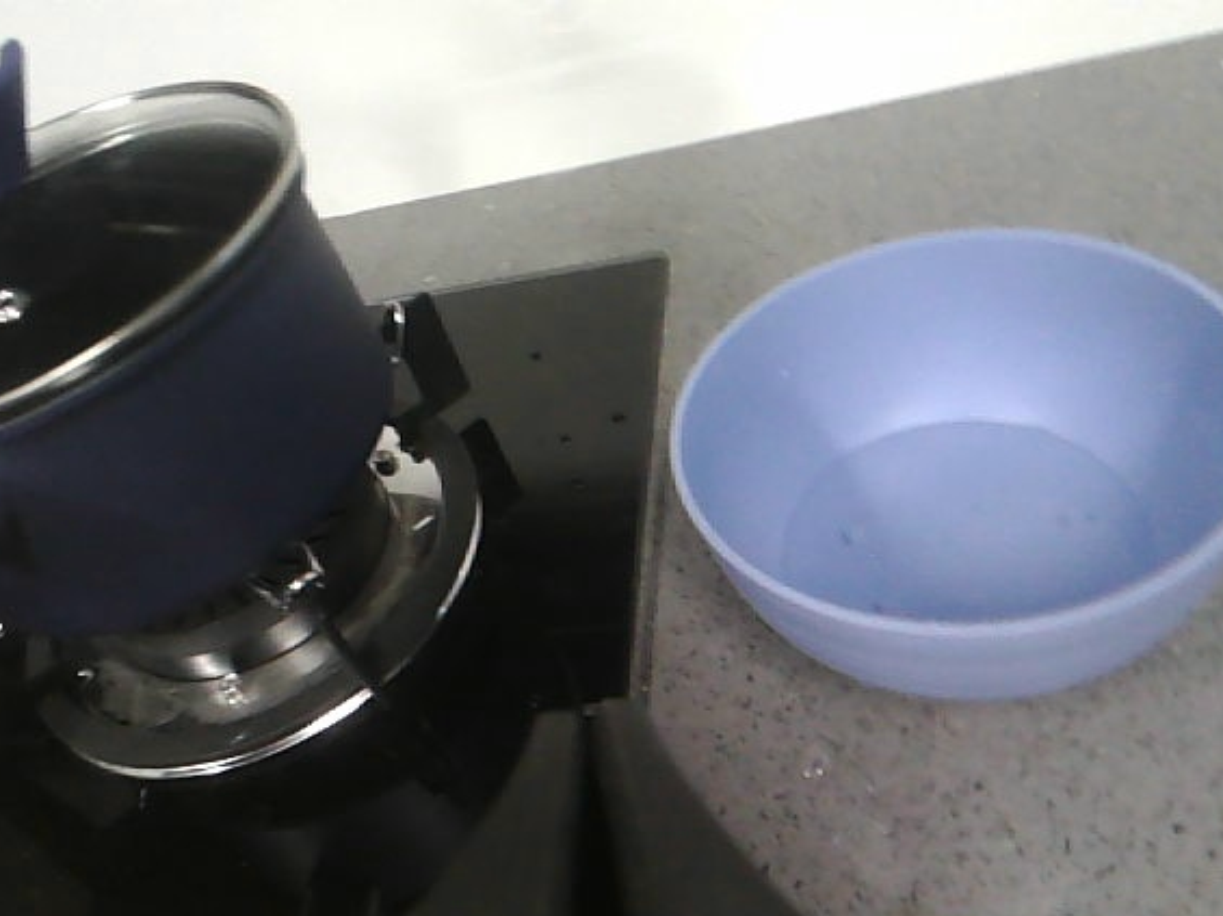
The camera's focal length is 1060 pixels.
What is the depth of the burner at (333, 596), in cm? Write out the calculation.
True size ≈ 15.5 cm
Edge pixels: (94, 762), (477, 498)
Size in pixels = sqrt((477 - 94)^2 + (762 - 498)^2) = 465 px
Depth = focal length * true size / size in pixels = 1060 * 15.5 / 465 = 35.3 cm
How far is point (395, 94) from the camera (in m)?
0.565
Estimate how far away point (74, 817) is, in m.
0.352
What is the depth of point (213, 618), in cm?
34.5
